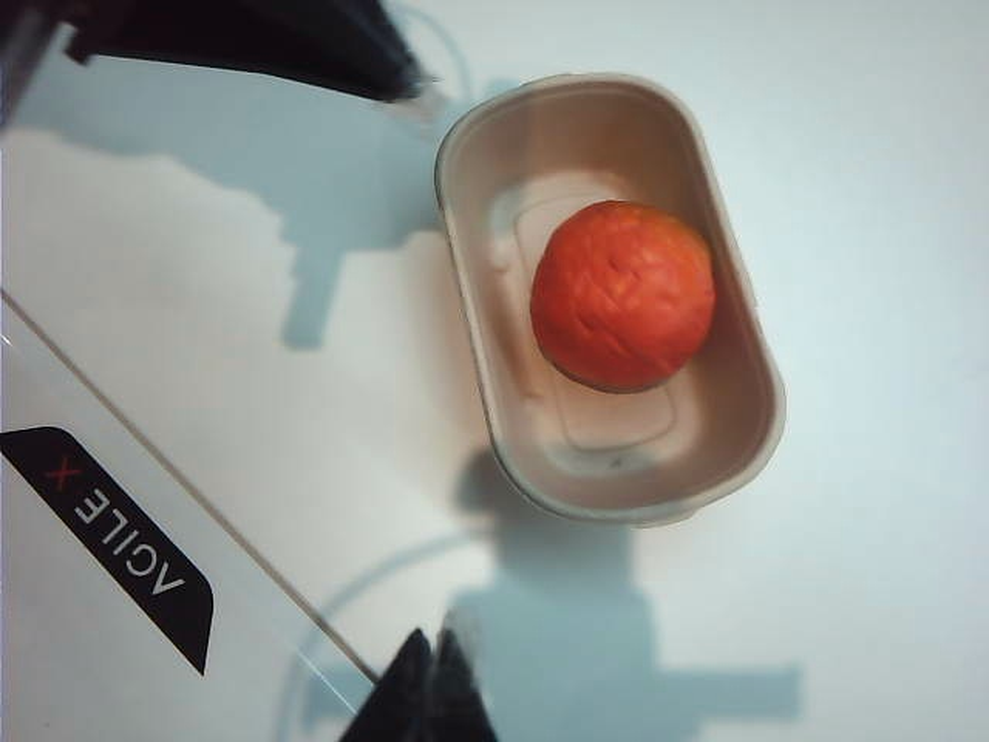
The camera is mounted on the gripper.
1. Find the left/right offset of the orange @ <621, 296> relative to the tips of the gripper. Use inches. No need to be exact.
right: 2 in
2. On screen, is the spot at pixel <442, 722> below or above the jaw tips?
below
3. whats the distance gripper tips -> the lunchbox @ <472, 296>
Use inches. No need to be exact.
8 in
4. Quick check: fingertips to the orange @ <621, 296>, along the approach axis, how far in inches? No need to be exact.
7 in
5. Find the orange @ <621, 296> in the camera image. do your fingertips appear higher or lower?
lower
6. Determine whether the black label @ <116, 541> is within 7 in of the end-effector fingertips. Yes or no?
no
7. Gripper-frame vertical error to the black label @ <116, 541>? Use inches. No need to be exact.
down: 6 in
